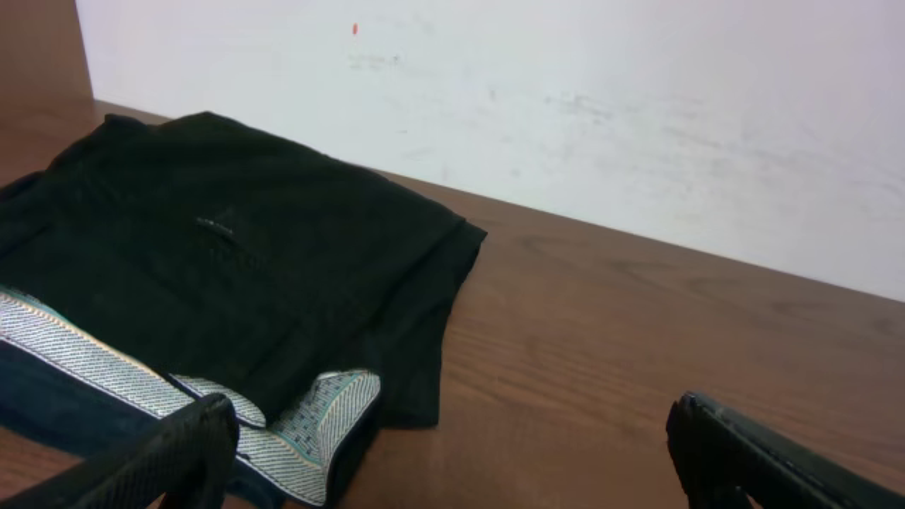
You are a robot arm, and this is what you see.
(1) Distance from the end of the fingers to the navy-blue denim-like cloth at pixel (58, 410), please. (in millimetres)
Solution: 247
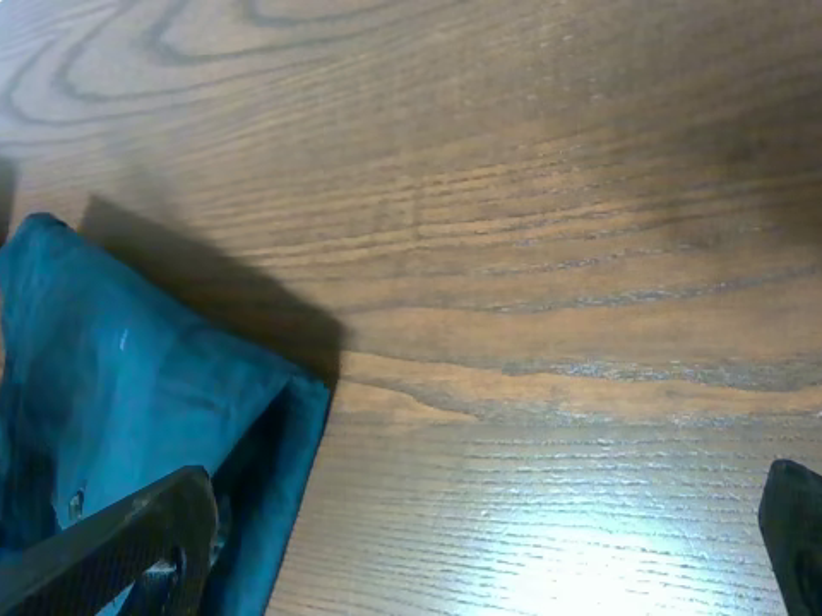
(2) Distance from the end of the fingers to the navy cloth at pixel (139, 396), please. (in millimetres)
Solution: 231
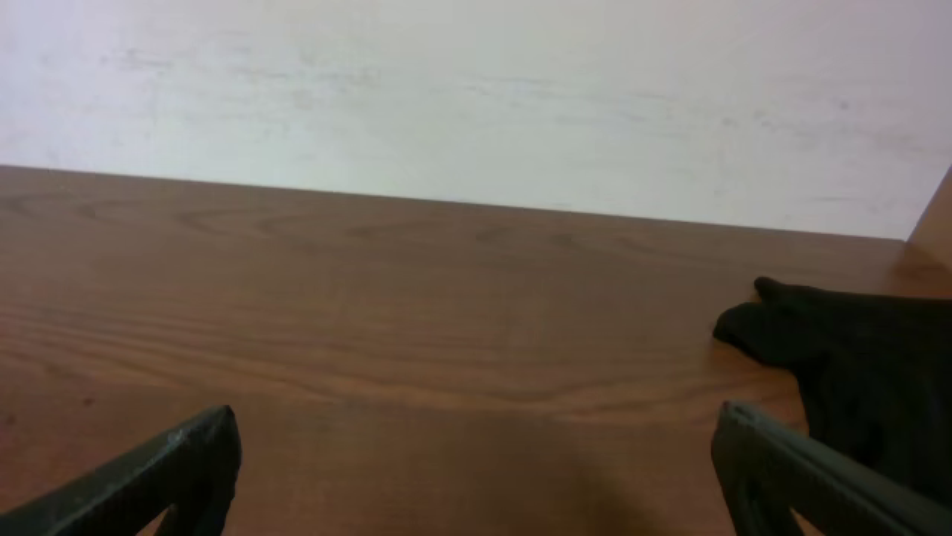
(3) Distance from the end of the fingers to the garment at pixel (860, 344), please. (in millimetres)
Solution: 418
